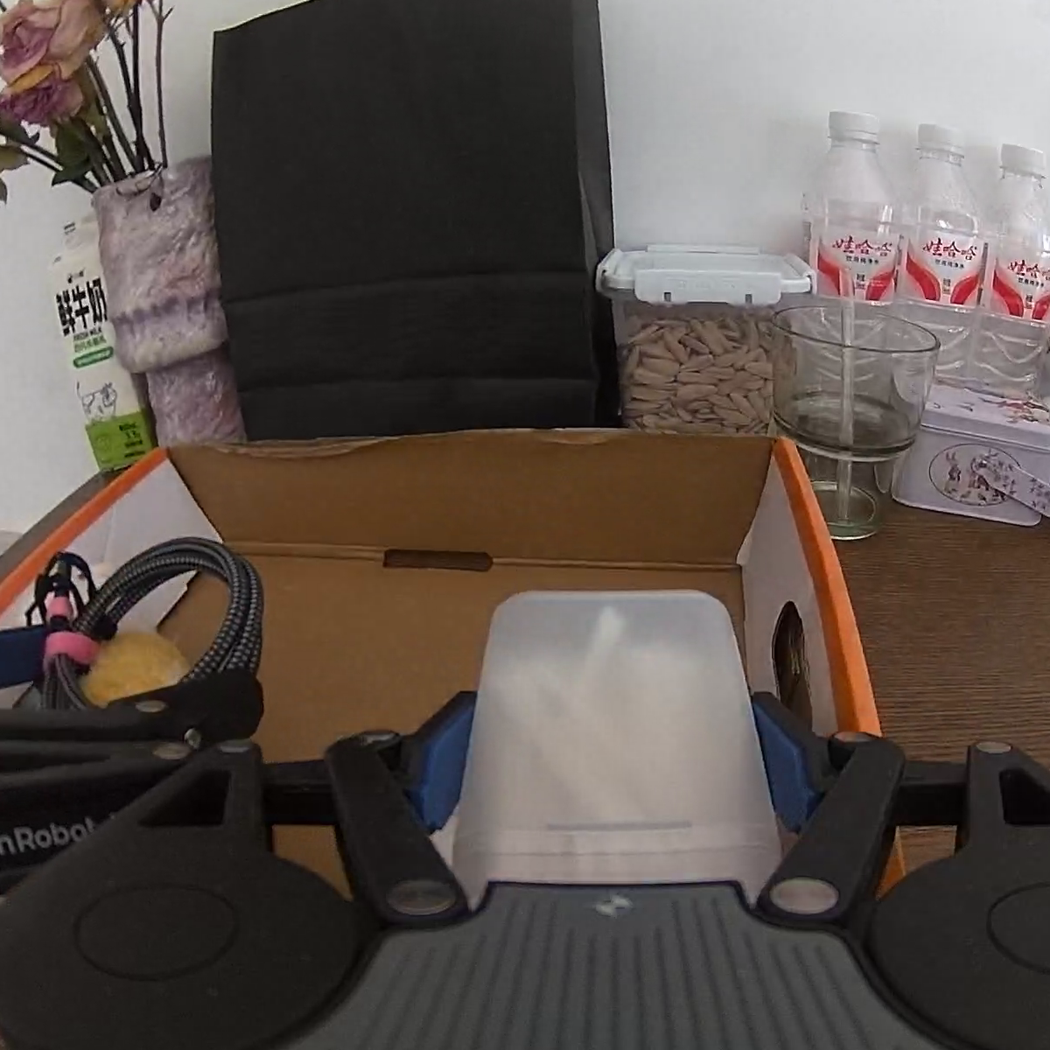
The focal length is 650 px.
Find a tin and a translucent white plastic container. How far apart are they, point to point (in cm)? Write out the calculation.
Tin: at (982, 462), depth ~ 33.1 cm
Translucent white plastic container: at (605, 682), depth ~ 12.0 cm
Difference in the image plane ~ 22.6 cm
Depth difference = 33.1 - 12.0 = 21.1 cm
Total distance = sqrt(difference in the image plane**2 + depth difference**2) = sqrt(22.6**2 + 21.1**2) = 30.9 cm
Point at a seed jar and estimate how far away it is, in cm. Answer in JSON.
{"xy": [694, 347], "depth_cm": 35.0}
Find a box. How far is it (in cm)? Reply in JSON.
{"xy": [474, 453], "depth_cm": 28.5}
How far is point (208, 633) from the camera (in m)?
0.280
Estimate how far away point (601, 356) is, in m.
0.363
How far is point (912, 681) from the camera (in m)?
0.246
